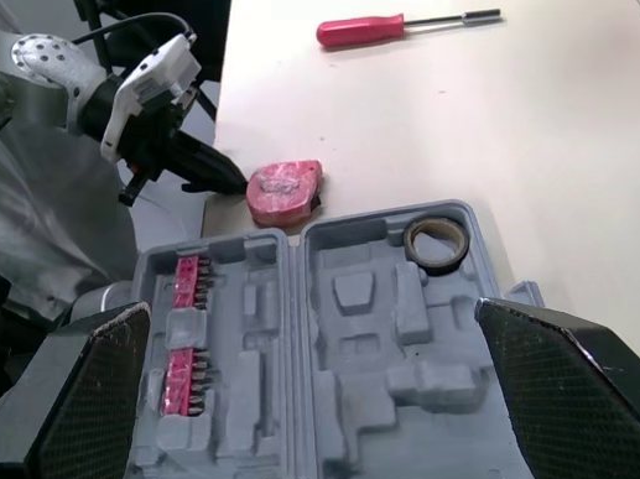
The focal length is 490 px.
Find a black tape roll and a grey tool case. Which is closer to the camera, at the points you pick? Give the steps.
Black tape roll: at (435, 227), depth ≈ 33.6 cm
Grey tool case: at (354, 391), depth ≈ 29.1 cm
Comparison: 29.1 < 33.6
Answer: grey tool case
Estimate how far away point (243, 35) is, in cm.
55.4
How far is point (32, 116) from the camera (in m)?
0.377
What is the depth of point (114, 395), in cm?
7.9
